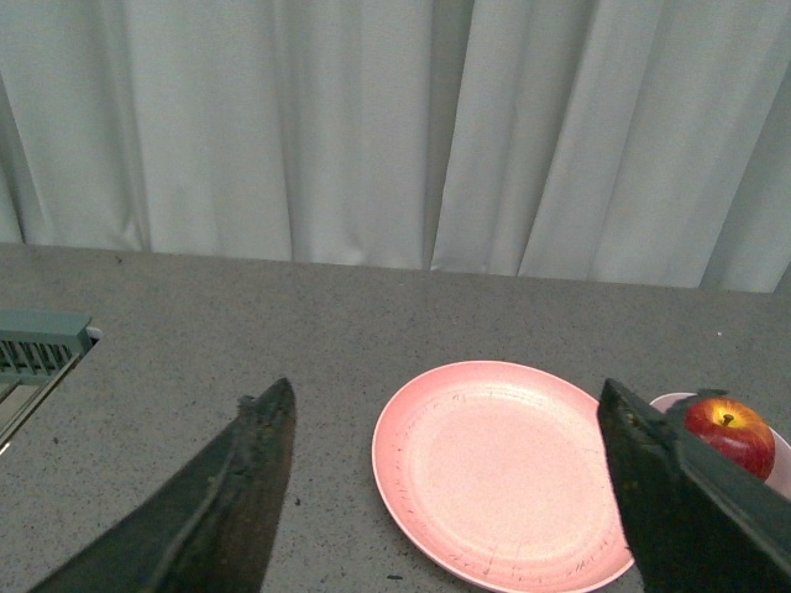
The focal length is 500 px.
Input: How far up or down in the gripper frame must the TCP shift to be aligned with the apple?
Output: 8.1 in down.
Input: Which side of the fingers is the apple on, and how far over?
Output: 9.9 in to the right.
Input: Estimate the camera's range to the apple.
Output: About 14.9 in.
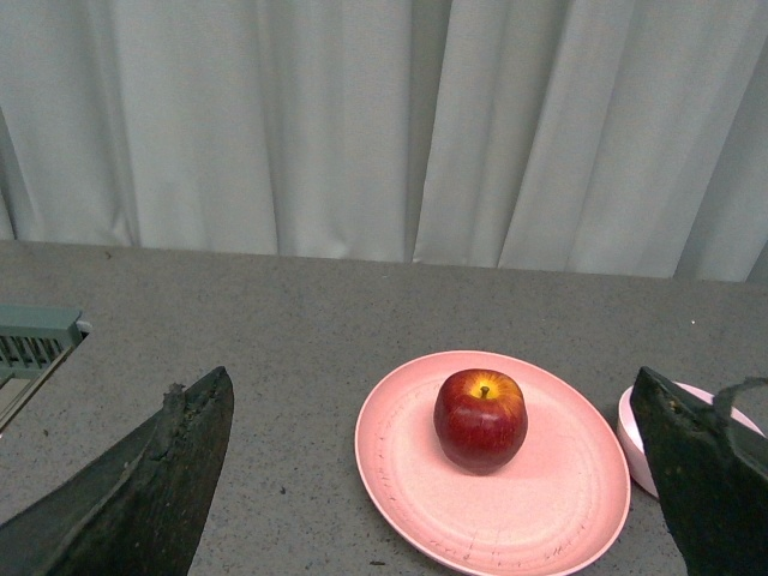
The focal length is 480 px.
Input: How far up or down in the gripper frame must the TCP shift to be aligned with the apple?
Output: 7.7 in down.
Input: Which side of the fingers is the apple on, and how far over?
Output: 2.6 in to the right.
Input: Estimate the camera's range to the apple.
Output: About 14.4 in.
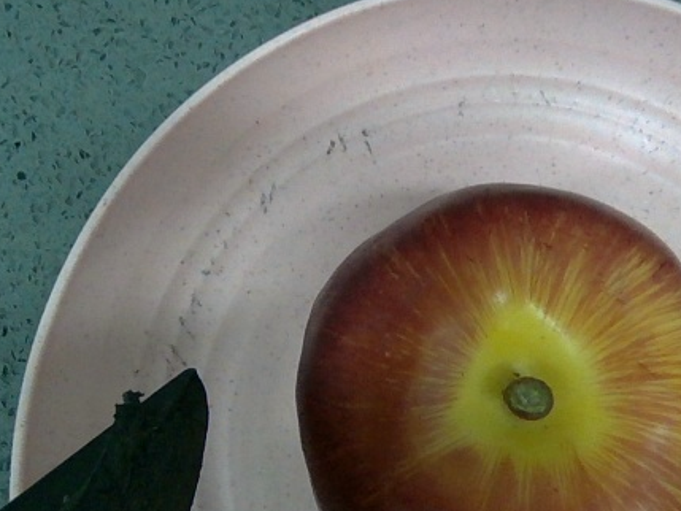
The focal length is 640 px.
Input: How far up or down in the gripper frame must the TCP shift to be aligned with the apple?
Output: 0.3 in up.
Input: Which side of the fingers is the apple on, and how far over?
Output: 0.2 in to the right.
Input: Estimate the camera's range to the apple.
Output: About 3.5 in.
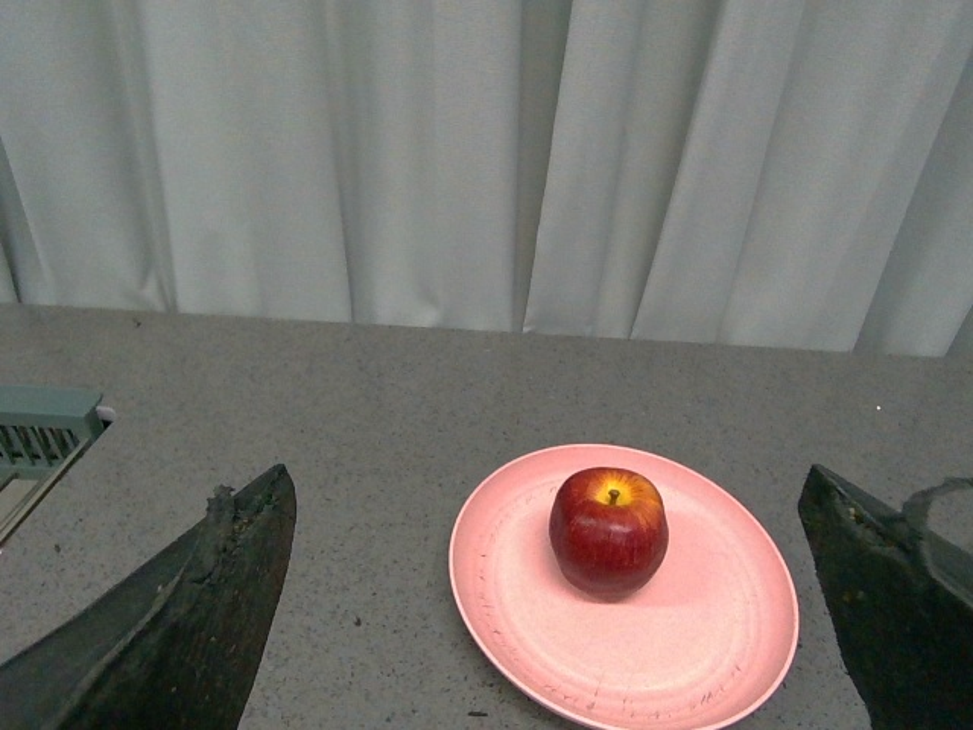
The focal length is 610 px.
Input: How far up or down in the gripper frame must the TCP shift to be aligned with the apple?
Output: 7.7 in down.
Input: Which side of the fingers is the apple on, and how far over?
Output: 2.5 in to the right.
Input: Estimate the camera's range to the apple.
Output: About 14.4 in.
